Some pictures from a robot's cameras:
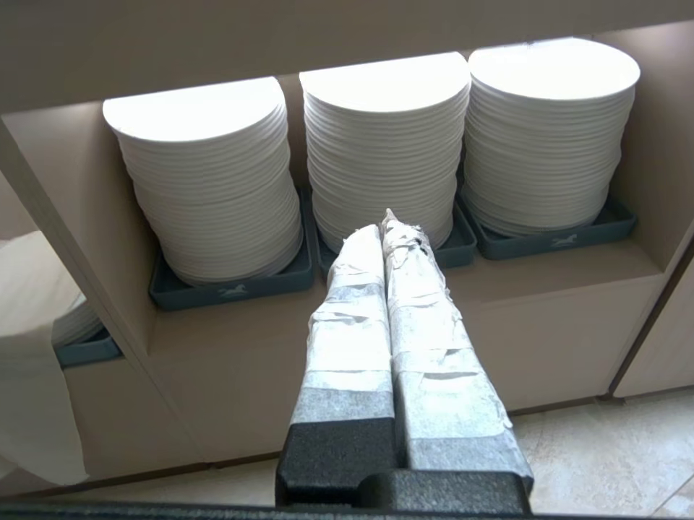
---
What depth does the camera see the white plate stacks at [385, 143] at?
605 mm
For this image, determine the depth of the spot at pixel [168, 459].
884 mm
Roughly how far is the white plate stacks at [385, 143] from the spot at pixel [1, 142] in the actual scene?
417 mm
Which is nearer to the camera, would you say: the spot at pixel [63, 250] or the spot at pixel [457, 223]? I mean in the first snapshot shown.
The spot at pixel [63, 250]
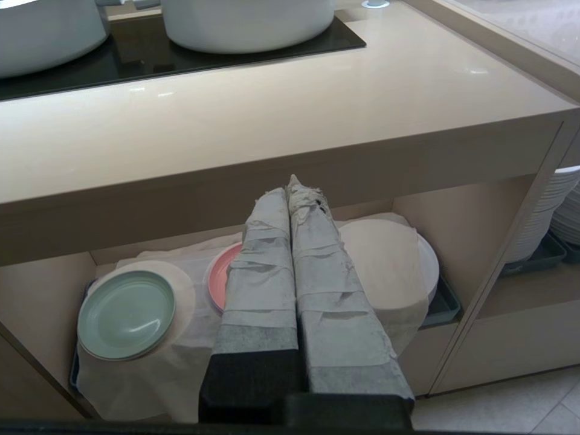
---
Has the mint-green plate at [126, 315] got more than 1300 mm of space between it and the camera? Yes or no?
No
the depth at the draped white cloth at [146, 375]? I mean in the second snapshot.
688 mm
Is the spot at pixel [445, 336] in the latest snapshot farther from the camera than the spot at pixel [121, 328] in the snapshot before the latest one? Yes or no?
Yes
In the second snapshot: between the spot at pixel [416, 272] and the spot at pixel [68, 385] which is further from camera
The spot at pixel [416, 272]
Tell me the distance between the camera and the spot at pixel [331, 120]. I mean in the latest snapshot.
468 mm
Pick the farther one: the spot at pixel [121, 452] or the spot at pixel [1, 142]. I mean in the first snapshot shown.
The spot at pixel [121, 452]
